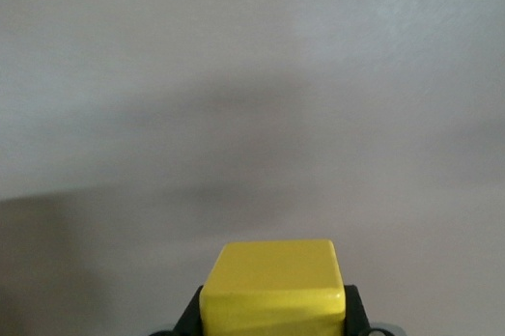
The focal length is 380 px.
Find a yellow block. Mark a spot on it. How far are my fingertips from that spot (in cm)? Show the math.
Where the fingertips would meet: pixel (278, 302), depth ≈ 16.4 cm
Yellow block: pixel (273, 295), depth ≈ 12.2 cm
Ahead = object depth - fingertip depth = 12.2 - 16.4 = -4.2 cm
Right of the fingertips ≈ 0.1 cm
Down from the fingertips ≈ -1.7 cm
Distance = sqrt(ahead^2 + right^2 + down^2) = sqrt((-4.2)^2 + 0.1^2 + (-1.7)^2) = 4.5 cm
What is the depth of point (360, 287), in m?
0.394
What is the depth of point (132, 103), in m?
0.344
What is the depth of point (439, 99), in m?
0.336
